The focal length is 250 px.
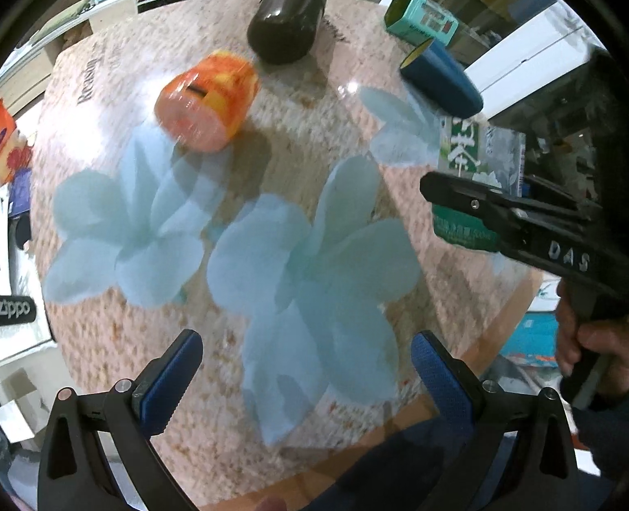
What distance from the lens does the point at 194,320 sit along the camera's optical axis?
0.156 meters

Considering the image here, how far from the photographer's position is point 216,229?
169 millimetres

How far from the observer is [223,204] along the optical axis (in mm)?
173

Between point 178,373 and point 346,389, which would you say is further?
point 346,389

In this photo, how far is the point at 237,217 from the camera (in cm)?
17.5

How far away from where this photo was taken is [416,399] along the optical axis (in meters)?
0.205

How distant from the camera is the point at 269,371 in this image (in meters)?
0.168

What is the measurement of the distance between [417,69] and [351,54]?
8.6 cm

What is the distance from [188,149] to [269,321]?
0.147 meters

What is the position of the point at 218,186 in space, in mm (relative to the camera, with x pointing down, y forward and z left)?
(-52, 173, 72)

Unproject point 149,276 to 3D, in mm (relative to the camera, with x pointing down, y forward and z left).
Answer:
(14, 149, 117)

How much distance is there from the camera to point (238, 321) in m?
0.166

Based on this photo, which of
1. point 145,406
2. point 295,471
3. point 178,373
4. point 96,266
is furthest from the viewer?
point 295,471

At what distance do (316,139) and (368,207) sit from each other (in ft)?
0.250

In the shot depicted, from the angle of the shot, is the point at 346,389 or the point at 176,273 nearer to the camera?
the point at 176,273

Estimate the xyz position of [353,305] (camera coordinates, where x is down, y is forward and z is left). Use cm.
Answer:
(4.0, 19.5, -3.1)

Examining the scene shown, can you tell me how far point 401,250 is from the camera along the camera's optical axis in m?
0.217

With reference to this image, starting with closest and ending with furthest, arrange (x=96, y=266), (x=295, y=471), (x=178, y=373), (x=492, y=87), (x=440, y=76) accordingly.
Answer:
(x=178, y=373) → (x=96, y=266) → (x=295, y=471) → (x=440, y=76) → (x=492, y=87)

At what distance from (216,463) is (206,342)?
110 mm

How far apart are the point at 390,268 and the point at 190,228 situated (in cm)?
16.4

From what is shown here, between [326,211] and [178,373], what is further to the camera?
[326,211]

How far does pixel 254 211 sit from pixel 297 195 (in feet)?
0.119

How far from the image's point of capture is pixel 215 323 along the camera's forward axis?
161 mm
